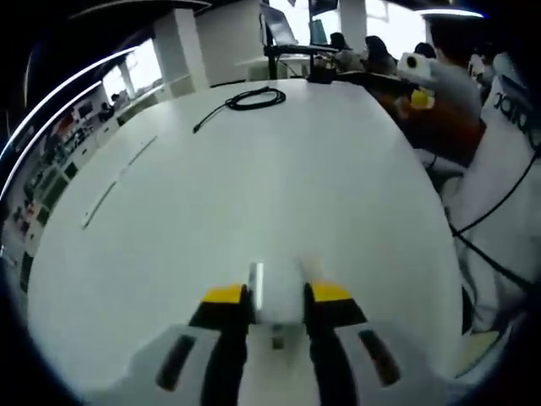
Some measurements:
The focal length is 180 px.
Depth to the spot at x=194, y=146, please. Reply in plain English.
11.5 in.
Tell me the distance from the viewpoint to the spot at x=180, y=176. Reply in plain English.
About 9.4 in.
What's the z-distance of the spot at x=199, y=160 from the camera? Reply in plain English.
About 10.2 in from the camera.
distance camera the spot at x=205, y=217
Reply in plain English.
The depth is 7.2 in.
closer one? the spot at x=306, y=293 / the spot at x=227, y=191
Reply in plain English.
The spot at x=306, y=293 is nearer.
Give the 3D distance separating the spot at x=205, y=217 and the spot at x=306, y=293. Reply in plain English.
Estimated: 5.2 in.
